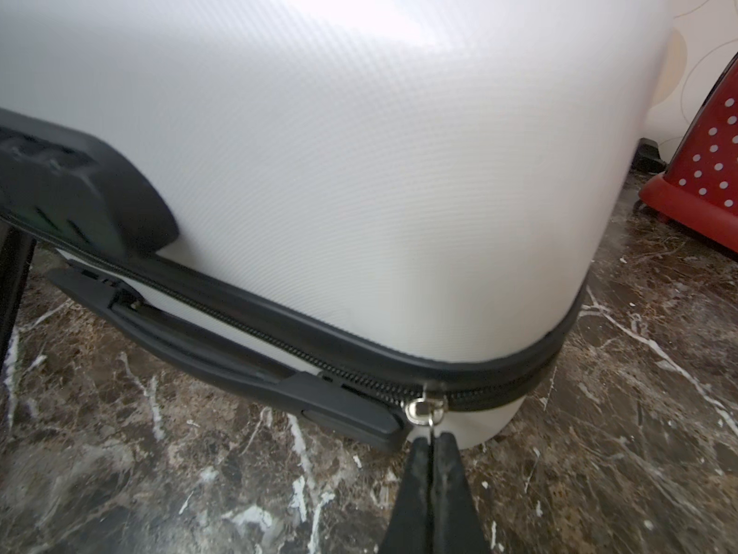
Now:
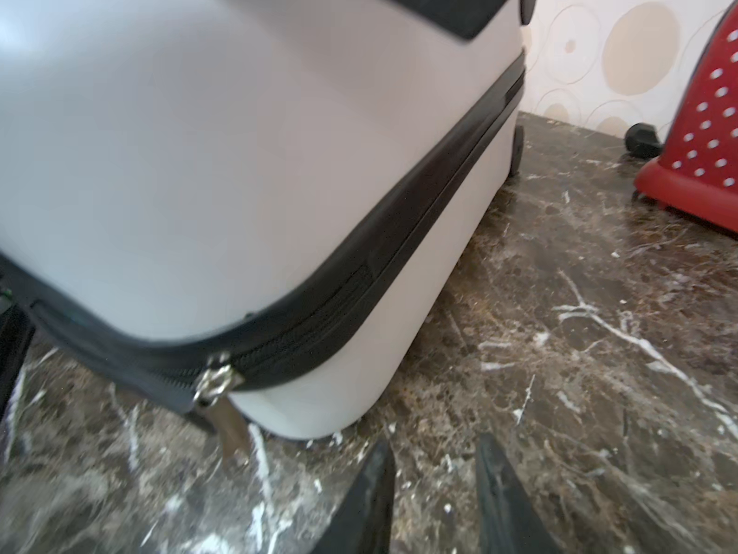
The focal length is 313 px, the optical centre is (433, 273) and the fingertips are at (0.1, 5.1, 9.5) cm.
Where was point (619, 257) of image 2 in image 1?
[626, 263]
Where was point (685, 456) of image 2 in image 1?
[692, 444]
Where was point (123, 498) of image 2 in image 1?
[152, 468]
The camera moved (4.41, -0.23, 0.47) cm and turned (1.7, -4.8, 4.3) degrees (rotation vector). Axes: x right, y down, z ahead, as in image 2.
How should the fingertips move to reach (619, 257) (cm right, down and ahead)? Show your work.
In image 1: (626, 263)
Lens distortion: small
Without the rotation = (626, 263) rotated by (-1.7, 4.8, -4.3) degrees = (663, 256)
Disparity in x = 663 - 619 = 44 px
Pixels from centre = 663 - 433 = 230 px
Depth = (focal length · move right - pixels from centre · move ahead) / disparity = (313 · 4.41 - 230 · 0.47) / 44 = (1380.33 - 108.1) / 44 = 1272.23 / 44 = 28.9 cm
Right of the camera ≈ 17.2 cm
Down from the camera ≈ -1.3 cm
Offset = (right, down, depth) - fingertips = (17.2, -1.3, 28.9) - (0.1, 5.1, 9.5) = (17.1, -6.4, 19.4) cm
Would the fingertips close on that exact spot? no
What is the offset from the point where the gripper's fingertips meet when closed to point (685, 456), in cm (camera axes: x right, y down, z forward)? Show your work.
In image 1: (692, 444)
Lens distortion: small
Without the rotation = (692, 444) rotated by (-1.7, 4.8, -4.3) degrees = (759, 448)
Disparity in x = 759 - 685 = 74 px
Pixels from centre = 759 - 433 = 326 px
Depth = (focal length · move right - pixels from centre · move ahead) / disparity = (313 · 4.41 - 326 · 0.47) / 74 = (1380.33 - 153.22) / 74 = 1227.11 / 74 = 16.6 cm
Right of the camera ≈ 13.5 cm
Down from the camera ≈ 9.1 cm
Offset = (right, down, depth) - fingertips = (13.5, 9.1, 16.6) - (0.1, 5.1, 9.5) = (13.4, 4.0, 7.1) cm
Would the fingertips close on that exact spot? no
